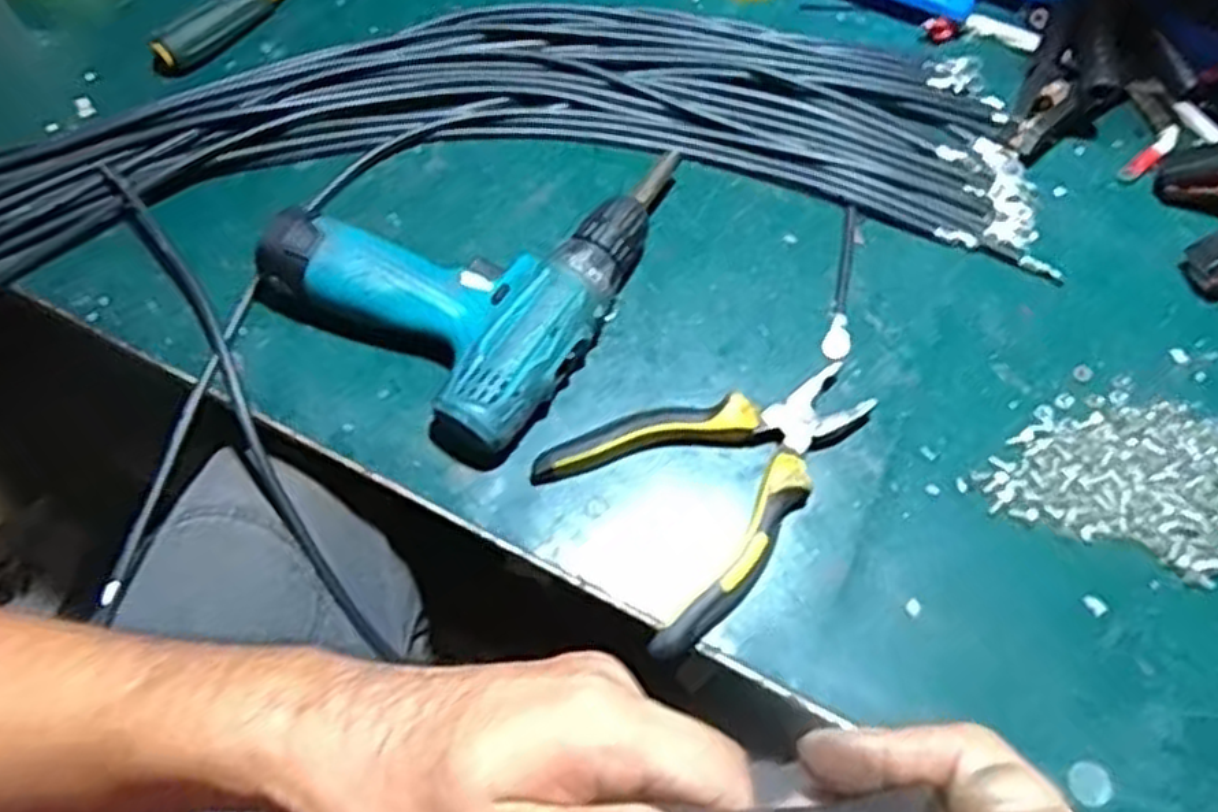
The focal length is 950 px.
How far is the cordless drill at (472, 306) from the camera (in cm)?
60.9
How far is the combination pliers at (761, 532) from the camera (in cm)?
55.1
